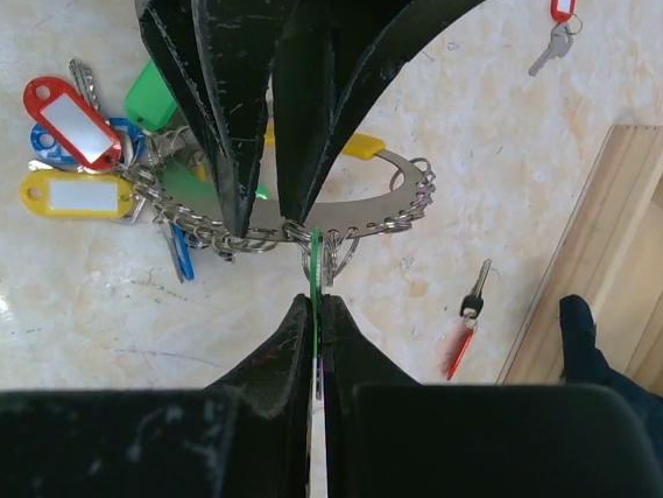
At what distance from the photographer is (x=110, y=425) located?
1.27 inches

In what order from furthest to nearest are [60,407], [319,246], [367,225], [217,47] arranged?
[367,225]
[319,246]
[217,47]
[60,407]

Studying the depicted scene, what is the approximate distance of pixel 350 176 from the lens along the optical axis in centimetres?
29.5

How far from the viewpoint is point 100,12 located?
0.21 metres

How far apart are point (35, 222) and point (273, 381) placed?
0.642 ft

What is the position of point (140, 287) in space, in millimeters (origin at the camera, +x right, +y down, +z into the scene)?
(-105, 21, 251)

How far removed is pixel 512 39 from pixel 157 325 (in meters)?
0.31

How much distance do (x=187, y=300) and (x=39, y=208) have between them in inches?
3.51

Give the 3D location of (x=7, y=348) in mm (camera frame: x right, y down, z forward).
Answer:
(-162, 49, 227)

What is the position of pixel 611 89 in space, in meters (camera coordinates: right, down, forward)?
(0.250, -0.143, 0.401)

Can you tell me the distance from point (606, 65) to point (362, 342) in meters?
0.41

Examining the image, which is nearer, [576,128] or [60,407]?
[60,407]

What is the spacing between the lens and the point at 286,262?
29.0 centimetres

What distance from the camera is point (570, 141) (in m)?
0.39

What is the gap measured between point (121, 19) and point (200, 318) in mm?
163

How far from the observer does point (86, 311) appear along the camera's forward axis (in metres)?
0.24

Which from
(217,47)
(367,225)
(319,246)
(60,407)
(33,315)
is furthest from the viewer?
(33,315)

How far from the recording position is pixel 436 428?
1.28 inches

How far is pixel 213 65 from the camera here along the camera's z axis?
10.0cm

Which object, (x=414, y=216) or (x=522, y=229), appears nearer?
(x=414, y=216)

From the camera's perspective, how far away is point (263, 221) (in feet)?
0.62

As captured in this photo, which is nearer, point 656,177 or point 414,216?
point 414,216

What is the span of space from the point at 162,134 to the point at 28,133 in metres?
0.06
